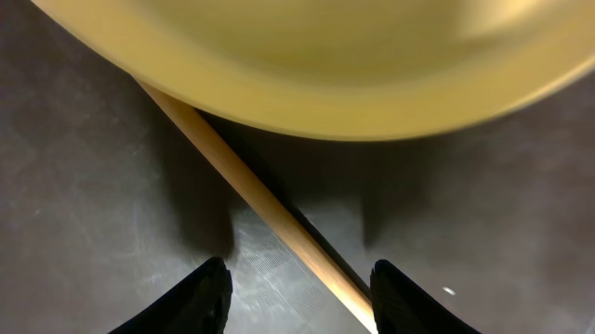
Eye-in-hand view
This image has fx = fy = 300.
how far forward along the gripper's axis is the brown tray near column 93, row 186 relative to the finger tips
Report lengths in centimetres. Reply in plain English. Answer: Counting only the direction the gripper points, the brown tray near column 93, row 186 is ahead of the jaw tips by 1.0 centimetres.
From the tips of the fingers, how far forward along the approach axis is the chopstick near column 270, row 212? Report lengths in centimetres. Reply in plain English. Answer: The chopstick near column 270, row 212 lies ahead of the gripper tips, along the gripper axis, by 1.2 centimetres.
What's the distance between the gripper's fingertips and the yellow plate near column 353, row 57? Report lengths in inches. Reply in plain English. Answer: The yellow plate near column 353, row 57 lies roughly 2.7 inches from the fingertips.
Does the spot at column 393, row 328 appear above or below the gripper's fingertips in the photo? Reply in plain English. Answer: In the photo, the spot at column 393, row 328 is below the gripper's fingertips.
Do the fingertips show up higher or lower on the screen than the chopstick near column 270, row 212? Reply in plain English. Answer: The fingertips are lower in the image.
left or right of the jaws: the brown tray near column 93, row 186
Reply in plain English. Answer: From the hand's current position, the brown tray near column 93, row 186 is to the left.
